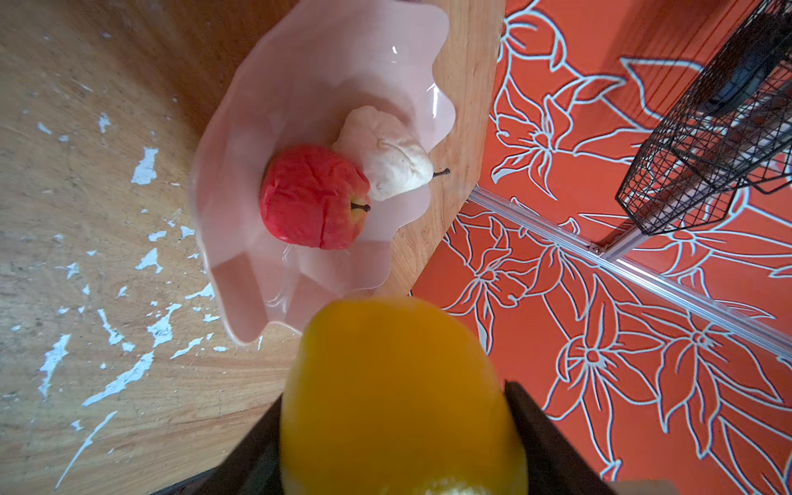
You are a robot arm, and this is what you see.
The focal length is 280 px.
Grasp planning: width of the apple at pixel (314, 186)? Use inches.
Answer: approx. 2.9 inches
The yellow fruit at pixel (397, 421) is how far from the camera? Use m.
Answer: approx. 0.063 metres
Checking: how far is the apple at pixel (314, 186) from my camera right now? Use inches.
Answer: approx. 6.8 inches
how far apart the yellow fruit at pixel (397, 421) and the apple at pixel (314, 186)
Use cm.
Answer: approx. 14.0 centimetres
